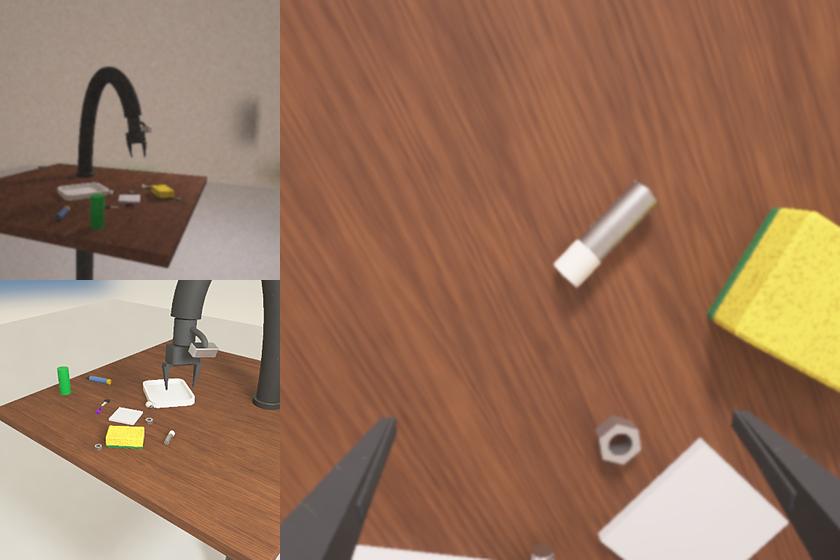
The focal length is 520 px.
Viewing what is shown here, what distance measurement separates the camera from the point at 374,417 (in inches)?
9.27

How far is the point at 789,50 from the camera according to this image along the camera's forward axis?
0.769 ft

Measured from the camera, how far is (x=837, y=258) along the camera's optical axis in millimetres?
224

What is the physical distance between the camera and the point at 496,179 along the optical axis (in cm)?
22.4

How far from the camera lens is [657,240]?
0.242 m

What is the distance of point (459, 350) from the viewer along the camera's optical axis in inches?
9.29

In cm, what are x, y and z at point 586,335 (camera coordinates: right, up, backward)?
(1.2, -2.7, -24.5)

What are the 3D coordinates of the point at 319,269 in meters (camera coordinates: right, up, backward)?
(-0.103, 0.004, -0.219)

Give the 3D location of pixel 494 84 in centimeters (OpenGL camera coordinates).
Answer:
(-2.7, 7.9, -21.6)

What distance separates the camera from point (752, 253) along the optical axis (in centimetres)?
24.4

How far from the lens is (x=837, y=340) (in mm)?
233

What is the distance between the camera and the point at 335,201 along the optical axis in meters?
0.215
